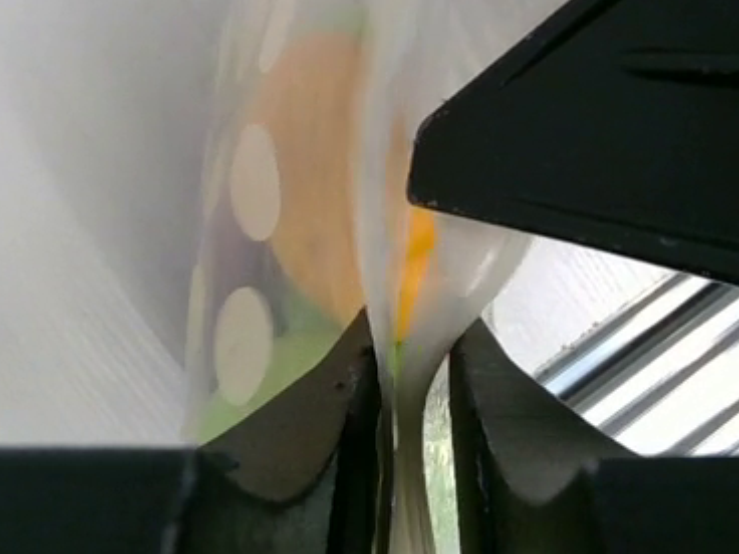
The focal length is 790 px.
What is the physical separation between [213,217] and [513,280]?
0.440 feet

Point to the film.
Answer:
(302, 167)

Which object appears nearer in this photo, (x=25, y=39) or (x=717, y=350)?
(x=25, y=39)

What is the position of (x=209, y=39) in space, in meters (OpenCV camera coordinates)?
(-0.068, -0.102, 0.332)

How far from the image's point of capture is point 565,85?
0.332ft

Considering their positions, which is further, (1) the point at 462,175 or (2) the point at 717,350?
(2) the point at 717,350

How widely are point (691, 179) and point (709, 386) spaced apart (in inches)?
12.13

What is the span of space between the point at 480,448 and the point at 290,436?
0.02 metres

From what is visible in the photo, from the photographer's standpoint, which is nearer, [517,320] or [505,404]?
[505,404]

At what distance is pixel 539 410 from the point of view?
93 mm

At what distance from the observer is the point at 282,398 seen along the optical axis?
9.9cm

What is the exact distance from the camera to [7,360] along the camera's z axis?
0.33 m

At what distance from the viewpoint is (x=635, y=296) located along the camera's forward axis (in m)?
0.36

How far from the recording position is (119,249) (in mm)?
334

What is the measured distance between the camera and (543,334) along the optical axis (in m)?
0.36

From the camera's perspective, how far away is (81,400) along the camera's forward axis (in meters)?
0.34

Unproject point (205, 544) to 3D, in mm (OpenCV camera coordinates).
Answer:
(-8, 13, 41)

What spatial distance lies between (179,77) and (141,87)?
0.053ft
